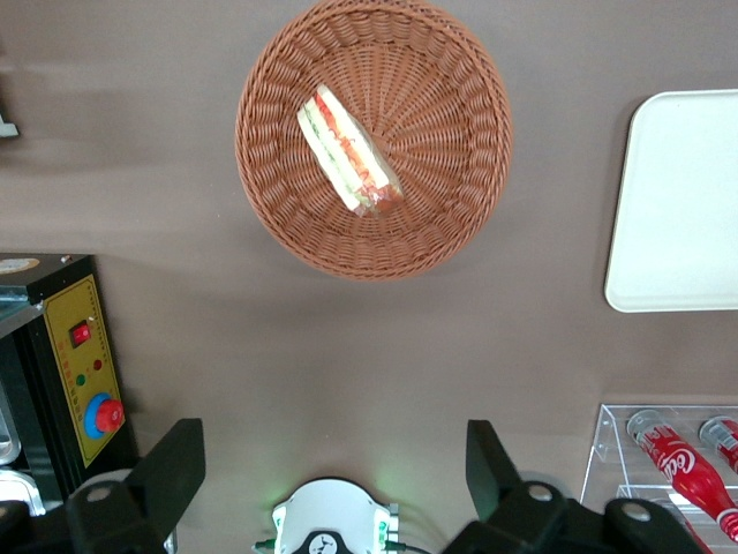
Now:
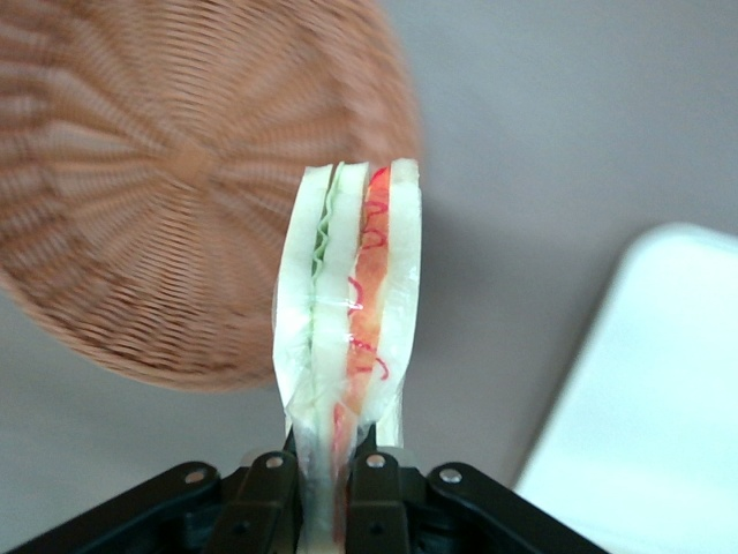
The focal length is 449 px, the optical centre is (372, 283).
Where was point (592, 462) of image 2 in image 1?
[644, 253]
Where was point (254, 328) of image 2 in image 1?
[426, 232]
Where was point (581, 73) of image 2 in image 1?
[572, 25]
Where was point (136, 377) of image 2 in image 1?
[374, 278]
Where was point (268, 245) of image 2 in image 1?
[422, 181]
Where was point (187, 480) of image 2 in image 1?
on the gripper
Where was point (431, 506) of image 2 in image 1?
on the gripper
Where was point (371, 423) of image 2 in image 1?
moved
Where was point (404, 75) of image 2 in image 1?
[488, 60]
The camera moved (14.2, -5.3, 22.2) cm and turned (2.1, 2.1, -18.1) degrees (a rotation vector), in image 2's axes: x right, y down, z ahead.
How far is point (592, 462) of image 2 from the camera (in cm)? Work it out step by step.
Same point in image 1: (644, 253)
Lens distortion: small
With the camera's turn undone = (644, 253) rotated by (-2.1, -2.1, 18.1) degrees = (616, 351)
Disparity in y = 351 - 462 = -111 px
Pixels from centre = 351 - 283 = 68 px
Depth = (focal length * move down - pixels from centre * move ahead) / disparity = (449 * (-5.3) - 68 * 22.2) / (-111) = (-2379.7 - 1509.6) / (-111) = -3889.3 / (-111) = 35.0 cm
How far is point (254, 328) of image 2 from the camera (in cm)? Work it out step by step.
Same point in image 1: (426, 232)
Lens distortion: small
With the camera's turn undone = (426, 232) rotated by (-2.1, -2.1, 18.1) degrees = (420, 265)
Disparity in x = 420 - 254 = 166 px
Pixels from centre = 420 - 372 = 48 px
Depth = (focal length * move right - pixels from centre * move ahead) / disparity = (449 * 14.2 - 48 * 22.2) / 166 = (6375.8 - 1065.6) / 166 = 5310.2 / 166 = 32.0 cm
